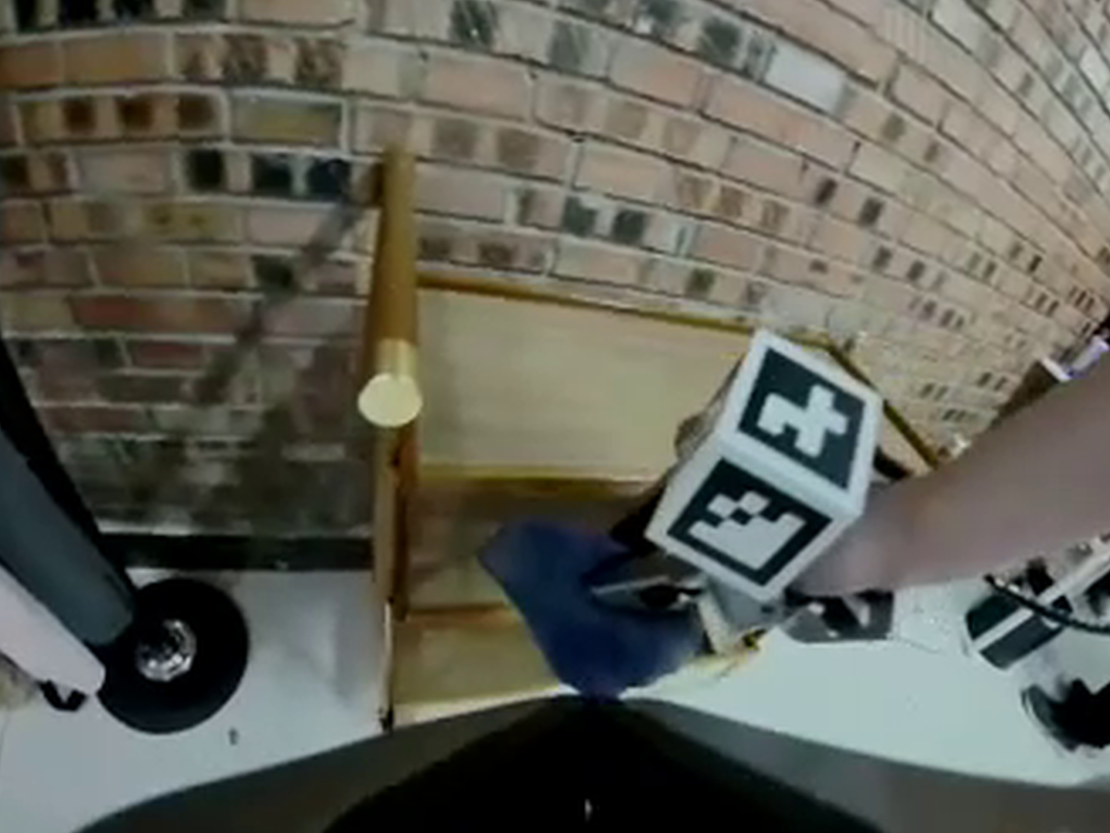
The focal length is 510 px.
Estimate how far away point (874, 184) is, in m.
0.617
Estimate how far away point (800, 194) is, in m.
0.610
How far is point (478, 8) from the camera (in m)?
0.387
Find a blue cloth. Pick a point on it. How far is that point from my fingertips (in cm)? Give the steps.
Where the fingertips would meet: at (606, 687), depth: about 11.0 cm
Blue cloth: at (600, 651), depth: about 30.0 cm
Forward = object depth - fingertip depth = 30.0 - 11.0 = 19.0 cm
Right of the fingertips: about 1.0 cm
Down from the fingertips: about 6.9 cm
Distance = sqrt(forward^2 + right^2 + down^2) = sqrt(19.0^2 + 1.0^2 + 6.9^2) = 20.2 cm
